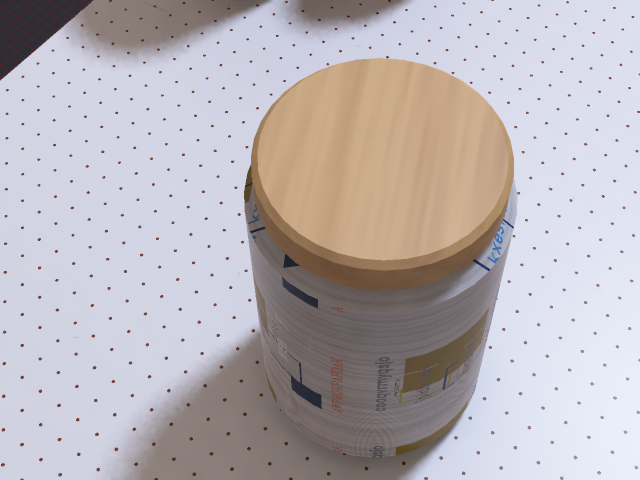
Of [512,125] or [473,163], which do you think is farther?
[512,125]

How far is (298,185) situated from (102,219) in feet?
0.59

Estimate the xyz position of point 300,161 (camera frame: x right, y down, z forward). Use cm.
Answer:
(-0.6, -2.3, 32.2)

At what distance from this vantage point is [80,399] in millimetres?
431

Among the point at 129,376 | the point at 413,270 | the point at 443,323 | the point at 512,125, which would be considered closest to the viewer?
the point at 413,270

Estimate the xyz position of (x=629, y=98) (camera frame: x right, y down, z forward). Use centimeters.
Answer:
(14.0, -6.4, 50.6)

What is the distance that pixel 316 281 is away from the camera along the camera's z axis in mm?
319

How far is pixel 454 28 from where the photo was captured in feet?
1.74

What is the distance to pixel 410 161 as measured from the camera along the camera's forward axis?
32.1cm

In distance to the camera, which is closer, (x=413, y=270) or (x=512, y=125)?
(x=413, y=270)

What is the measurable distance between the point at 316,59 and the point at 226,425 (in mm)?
185

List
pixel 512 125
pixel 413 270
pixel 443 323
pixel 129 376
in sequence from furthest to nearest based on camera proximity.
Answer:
1. pixel 512 125
2. pixel 129 376
3. pixel 443 323
4. pixel 413 270

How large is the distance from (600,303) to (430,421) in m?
0.10

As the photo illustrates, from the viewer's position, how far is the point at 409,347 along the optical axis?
337 mm

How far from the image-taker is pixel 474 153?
322 millimetres

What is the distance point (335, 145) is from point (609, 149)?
0.21 meters

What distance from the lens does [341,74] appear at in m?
0.34

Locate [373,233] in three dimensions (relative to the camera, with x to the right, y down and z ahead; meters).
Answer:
(0.015, -0.002, 0.308)

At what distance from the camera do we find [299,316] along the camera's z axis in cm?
33.6

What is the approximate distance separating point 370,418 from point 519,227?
0.13m

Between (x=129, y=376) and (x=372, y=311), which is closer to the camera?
(x=372, y=311)

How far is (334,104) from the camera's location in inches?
13.10

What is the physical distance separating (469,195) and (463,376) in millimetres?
89
